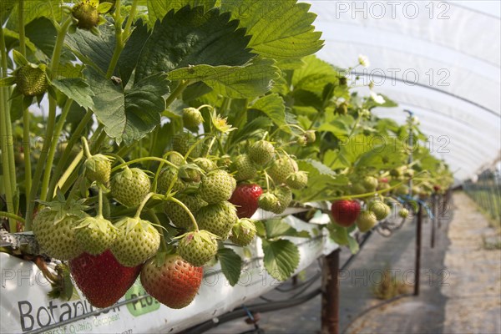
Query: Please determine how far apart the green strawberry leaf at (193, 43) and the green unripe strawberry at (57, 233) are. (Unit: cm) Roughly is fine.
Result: 13 cm.
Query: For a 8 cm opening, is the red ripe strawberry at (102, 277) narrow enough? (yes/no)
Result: Yes.
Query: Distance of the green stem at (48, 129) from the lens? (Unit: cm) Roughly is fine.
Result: 49 cm.
